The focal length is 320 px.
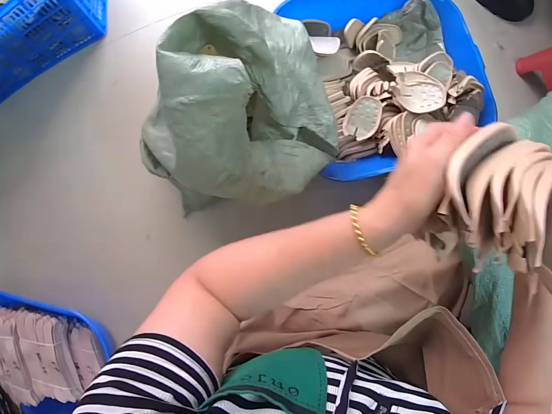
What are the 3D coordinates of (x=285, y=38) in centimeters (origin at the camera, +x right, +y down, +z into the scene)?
(0.8, -34.5, 59.9)

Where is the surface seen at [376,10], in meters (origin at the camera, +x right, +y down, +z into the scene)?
(0.273, -0.584, 0.788)

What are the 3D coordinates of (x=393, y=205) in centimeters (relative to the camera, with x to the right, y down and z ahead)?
(8.9, -0.1, 23.3)

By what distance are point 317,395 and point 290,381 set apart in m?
0.021

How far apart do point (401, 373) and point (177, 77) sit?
47.0cm

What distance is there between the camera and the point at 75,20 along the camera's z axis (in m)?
0.761

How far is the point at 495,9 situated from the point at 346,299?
1.225m

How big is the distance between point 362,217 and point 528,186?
131 mm

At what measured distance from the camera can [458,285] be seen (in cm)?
43.1

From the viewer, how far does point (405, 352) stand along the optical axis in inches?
13.93

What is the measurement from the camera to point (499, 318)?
356mm

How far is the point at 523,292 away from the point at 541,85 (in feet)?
3.390

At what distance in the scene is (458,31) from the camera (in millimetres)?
728

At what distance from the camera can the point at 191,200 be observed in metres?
0.840

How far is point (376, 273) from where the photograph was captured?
440mm

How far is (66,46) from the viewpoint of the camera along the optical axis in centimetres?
85.8

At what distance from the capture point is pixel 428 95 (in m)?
0.694
